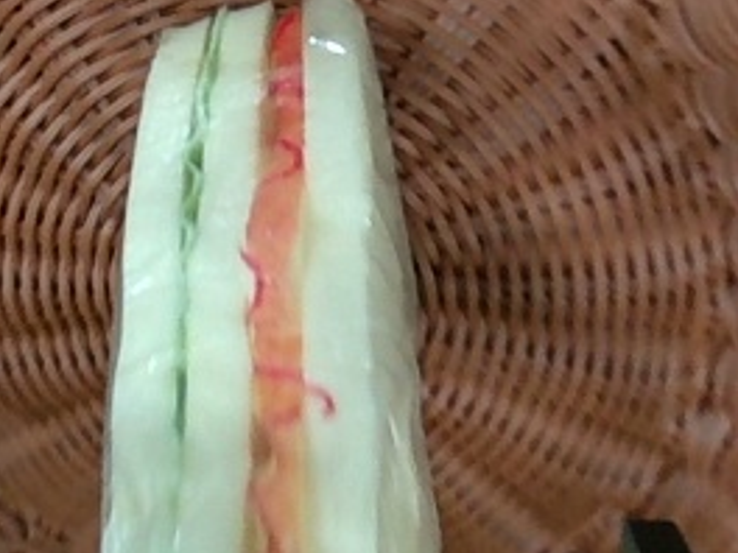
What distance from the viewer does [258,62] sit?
0.219 m

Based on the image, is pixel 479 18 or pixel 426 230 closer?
pixel 479 18

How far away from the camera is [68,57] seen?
255 millimetres

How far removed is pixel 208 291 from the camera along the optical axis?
0.201m

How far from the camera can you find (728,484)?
10.39 inches

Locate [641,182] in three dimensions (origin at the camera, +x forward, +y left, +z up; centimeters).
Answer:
(25.0, -6.3, 2.2)

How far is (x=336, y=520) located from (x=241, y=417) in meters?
0.024

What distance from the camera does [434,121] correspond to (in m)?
0.250

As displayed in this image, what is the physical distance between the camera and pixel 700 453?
0.271m

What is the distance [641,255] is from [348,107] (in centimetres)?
8.7

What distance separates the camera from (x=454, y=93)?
248 millimetres

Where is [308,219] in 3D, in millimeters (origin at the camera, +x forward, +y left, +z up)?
(204, 11, 11)

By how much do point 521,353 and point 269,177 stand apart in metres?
0.092

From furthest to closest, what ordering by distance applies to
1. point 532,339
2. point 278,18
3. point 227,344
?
point 532,339, point 278,18, point 227,344

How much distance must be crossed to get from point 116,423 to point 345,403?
0.042 metres

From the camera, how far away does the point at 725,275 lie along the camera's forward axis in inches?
10.16

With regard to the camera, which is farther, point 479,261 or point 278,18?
point 479,261

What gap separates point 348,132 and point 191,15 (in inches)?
2.42

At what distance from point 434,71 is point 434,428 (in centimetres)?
9.3

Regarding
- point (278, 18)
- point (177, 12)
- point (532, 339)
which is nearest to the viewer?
point (278, 18)

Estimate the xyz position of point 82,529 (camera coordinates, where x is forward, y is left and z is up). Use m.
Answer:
(0.308, 0.079, -0.070)

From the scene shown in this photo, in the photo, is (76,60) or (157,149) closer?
(157,149)

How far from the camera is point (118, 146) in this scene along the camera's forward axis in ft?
0.860
